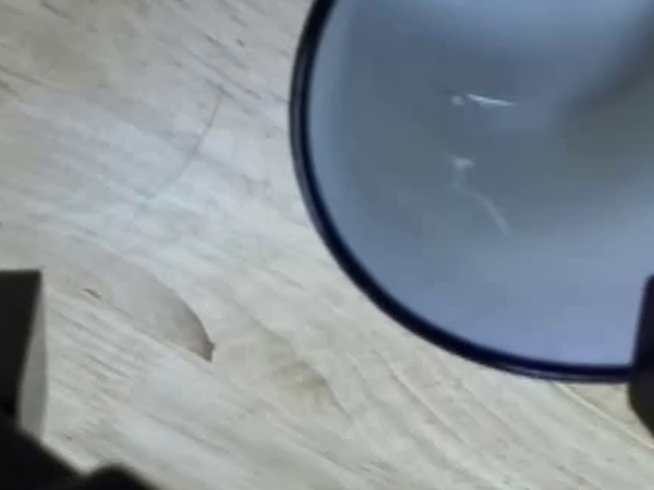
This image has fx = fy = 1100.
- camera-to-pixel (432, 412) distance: 31.1 cm
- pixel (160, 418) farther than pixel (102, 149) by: 4.7 cm
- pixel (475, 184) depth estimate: 23.8 cm
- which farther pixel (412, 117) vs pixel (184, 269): pixel (184, 269)
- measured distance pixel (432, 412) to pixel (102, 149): 11.6 cm
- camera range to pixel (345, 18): 16.5 cm
